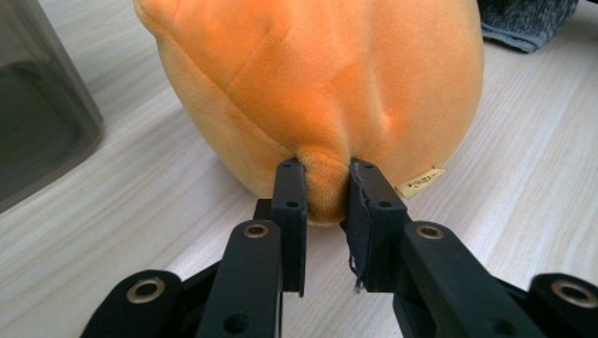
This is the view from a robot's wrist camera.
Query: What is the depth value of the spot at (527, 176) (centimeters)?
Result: Its depth is about 18.2cm.
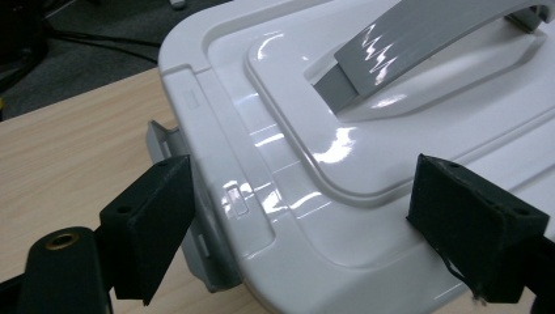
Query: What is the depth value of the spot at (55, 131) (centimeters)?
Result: Its depth is about 28.0cm.
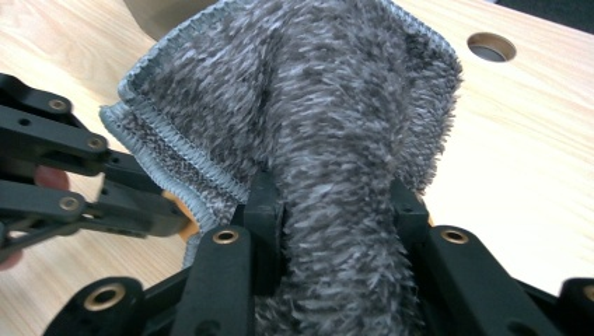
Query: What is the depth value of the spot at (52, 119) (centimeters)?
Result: Its depth is about 13.2cm.
